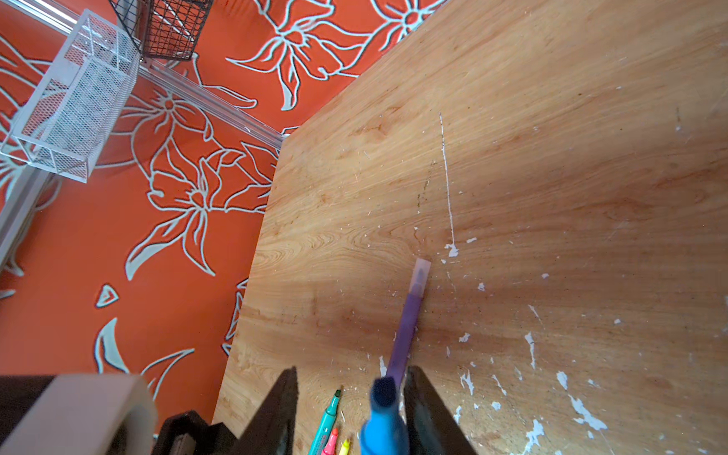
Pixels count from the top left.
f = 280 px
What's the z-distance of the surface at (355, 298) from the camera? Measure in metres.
It's 0.375 m away.
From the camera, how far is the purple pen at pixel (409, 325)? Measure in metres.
Estimated at 0.288 m.
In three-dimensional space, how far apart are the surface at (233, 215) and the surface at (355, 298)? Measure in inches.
About 20.0 in, straight-line.
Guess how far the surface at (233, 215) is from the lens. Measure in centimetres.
Roughly 73.4 cm.
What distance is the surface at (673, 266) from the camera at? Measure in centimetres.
17.6 cm or so.
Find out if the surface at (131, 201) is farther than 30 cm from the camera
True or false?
True
